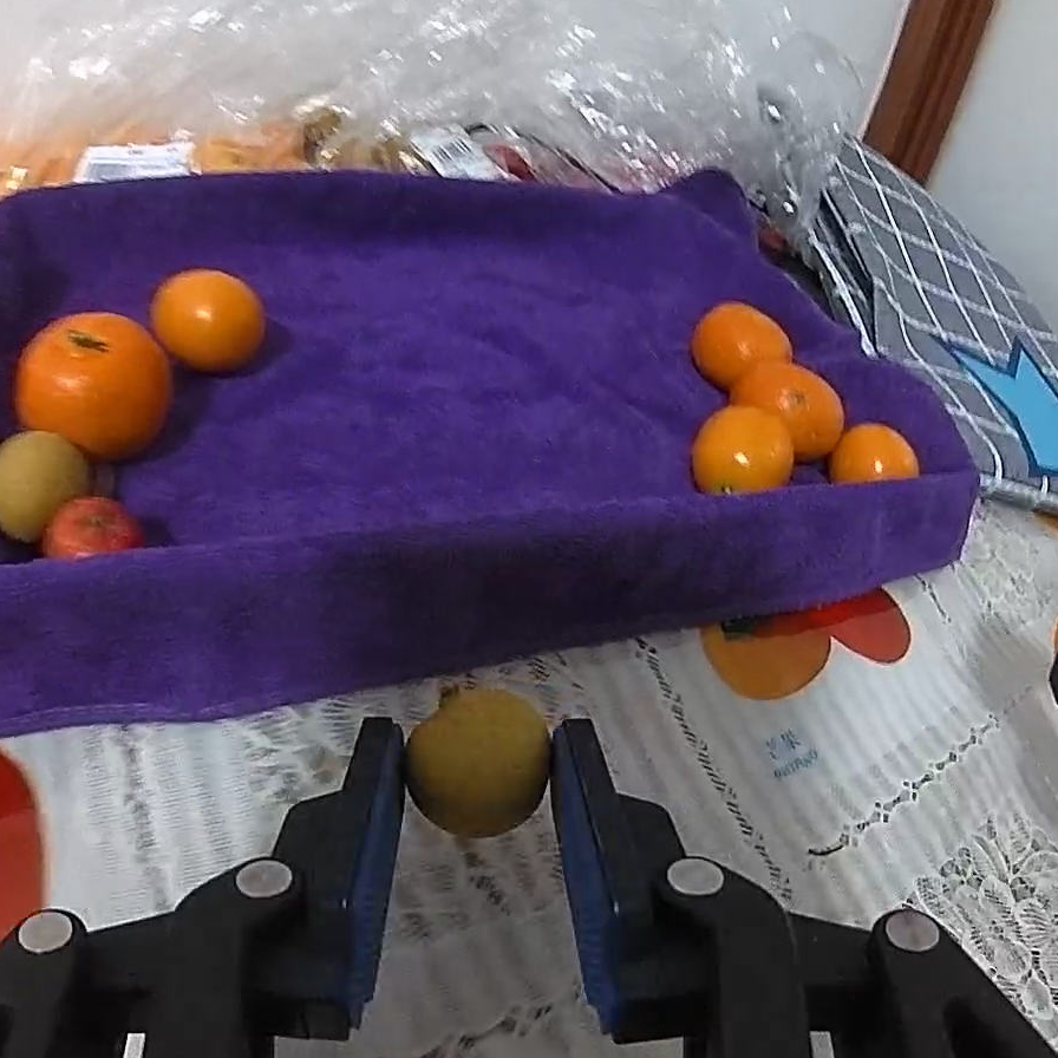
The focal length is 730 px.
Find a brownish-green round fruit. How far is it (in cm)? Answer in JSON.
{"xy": [479, 763], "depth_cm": 10.7}
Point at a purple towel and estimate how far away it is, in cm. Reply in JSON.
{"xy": [371, 399], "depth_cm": 22.1}
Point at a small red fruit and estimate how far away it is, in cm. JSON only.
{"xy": [92, 527], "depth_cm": 14.3}
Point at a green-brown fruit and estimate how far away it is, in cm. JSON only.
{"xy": [36, 484], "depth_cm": 14.4}
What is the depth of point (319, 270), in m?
0.273
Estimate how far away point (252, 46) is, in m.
0.296
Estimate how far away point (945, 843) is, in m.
0.155
